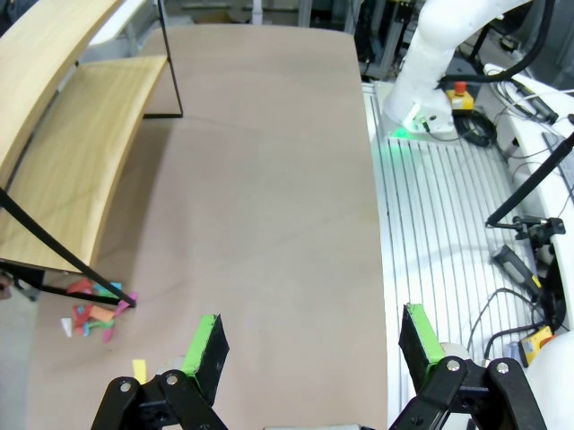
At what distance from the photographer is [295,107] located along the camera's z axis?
678mm

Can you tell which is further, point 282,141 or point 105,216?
point 282,141

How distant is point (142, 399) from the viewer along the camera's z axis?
88mm

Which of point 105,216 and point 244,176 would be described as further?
point 244,176

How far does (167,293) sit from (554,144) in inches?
43.44

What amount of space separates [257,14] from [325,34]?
3.736 ft

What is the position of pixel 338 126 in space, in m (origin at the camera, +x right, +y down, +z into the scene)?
(0.098, -0.198, 0.662)

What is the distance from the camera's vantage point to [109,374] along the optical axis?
40.6 cm

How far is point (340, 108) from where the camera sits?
68.8cm

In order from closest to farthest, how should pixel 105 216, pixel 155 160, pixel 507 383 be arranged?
1. pixel 507 383
2. pixel 105 216
3. pixel 155 160

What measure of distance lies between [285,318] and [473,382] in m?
0.41

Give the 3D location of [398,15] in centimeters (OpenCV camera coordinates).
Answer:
(68.6, -131.8, 172.2)

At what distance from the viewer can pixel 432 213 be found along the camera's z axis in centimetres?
75.1

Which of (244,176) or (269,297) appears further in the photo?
(244,176)

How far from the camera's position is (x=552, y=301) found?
0.63 m

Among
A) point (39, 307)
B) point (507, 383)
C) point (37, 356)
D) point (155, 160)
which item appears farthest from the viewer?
point (155, 160)

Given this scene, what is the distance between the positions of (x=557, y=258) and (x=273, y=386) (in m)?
0.72

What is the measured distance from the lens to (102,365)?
41.1cm

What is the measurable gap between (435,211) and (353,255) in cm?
34.7

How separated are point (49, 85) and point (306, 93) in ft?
1.88

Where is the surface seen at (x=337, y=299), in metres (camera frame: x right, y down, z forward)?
(0.072, 0.123, 0.495)

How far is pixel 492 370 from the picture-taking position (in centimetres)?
8.4

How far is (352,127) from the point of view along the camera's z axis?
2.176 ft
